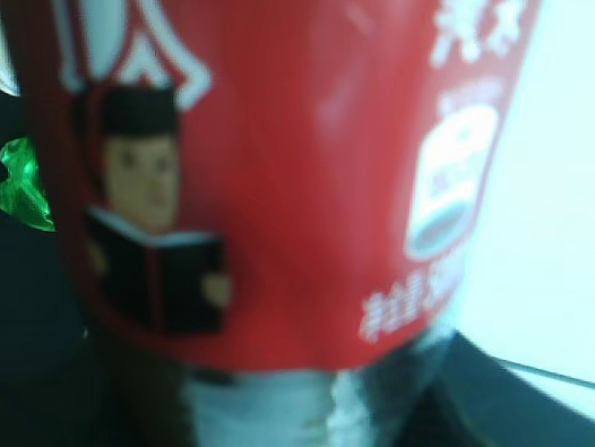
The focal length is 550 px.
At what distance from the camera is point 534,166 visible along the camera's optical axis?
0.39 metres

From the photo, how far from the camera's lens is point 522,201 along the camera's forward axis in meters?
0.40

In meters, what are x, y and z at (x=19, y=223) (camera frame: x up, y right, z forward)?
(0.000, -0.163, 0.322)

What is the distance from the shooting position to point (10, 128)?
0.987 feet

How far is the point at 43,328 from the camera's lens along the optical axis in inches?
14.62

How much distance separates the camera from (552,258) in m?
0.41

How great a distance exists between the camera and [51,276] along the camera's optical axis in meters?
0.36

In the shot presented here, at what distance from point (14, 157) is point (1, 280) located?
0.243 feet

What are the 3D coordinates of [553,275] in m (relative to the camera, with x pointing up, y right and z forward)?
(-0.037, 0.187, 0.419)

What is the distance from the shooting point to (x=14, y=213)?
298 millimetres

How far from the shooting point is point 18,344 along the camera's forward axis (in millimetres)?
352

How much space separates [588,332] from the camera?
0.43 metres

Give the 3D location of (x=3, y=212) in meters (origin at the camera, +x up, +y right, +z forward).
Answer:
(0.006, -0.166, 0.310)
